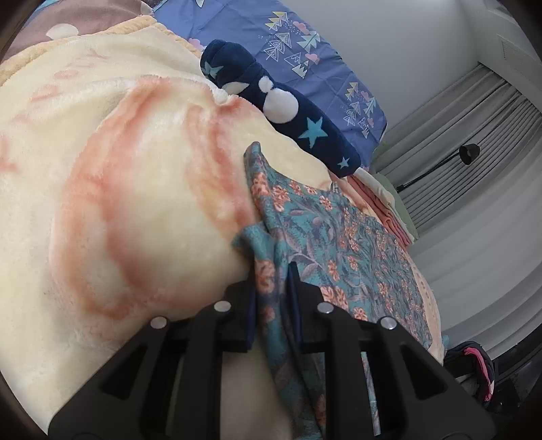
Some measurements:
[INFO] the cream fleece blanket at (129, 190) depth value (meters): 0.08
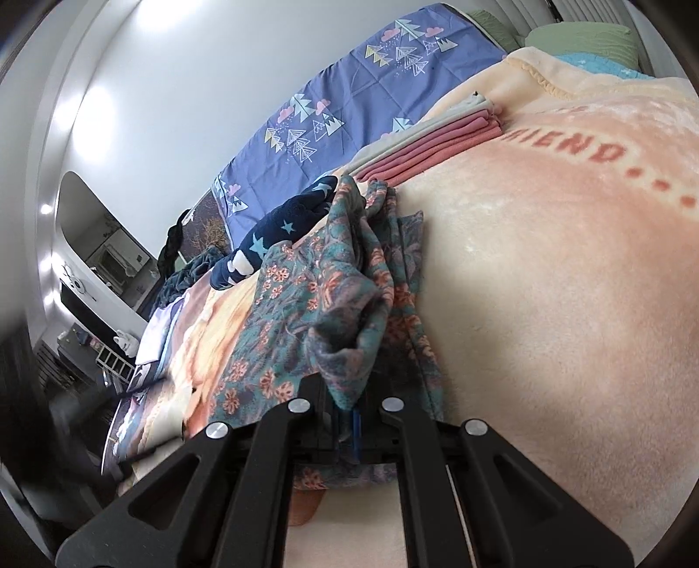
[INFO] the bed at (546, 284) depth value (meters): 0.10
